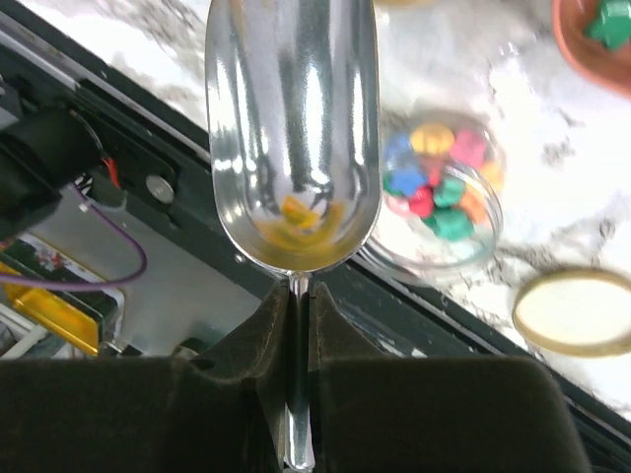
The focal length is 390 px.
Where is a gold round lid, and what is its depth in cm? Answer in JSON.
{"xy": [573, 312], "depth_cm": 28.1}
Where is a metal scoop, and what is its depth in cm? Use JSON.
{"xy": [292, 88], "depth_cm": 11.2}
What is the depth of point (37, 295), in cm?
65.8
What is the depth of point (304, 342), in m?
0.098
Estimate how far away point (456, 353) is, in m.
0.368
